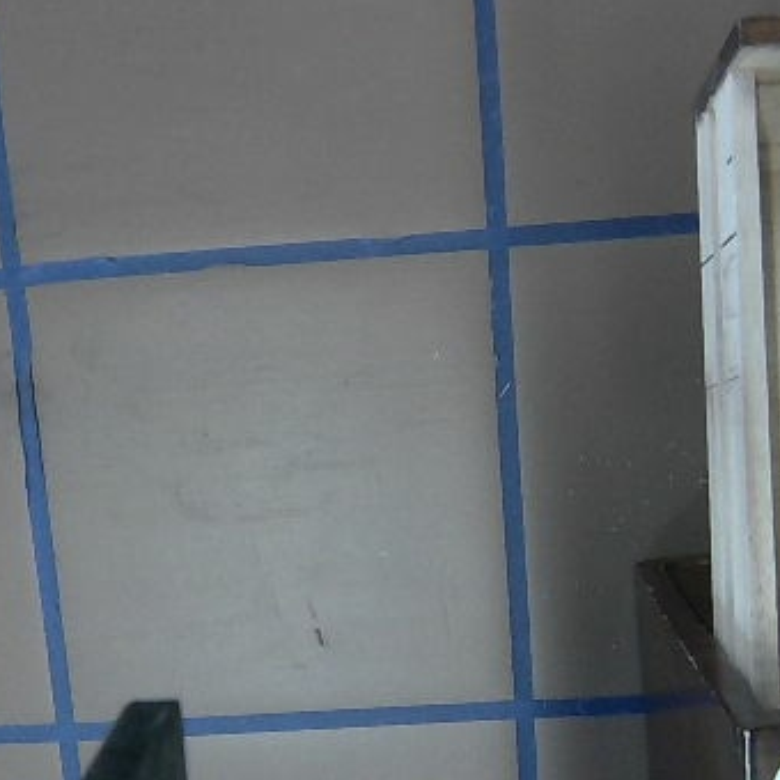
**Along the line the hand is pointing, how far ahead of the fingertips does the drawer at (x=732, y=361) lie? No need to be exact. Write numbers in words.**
Nine inches

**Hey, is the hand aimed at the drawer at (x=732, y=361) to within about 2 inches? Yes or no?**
No

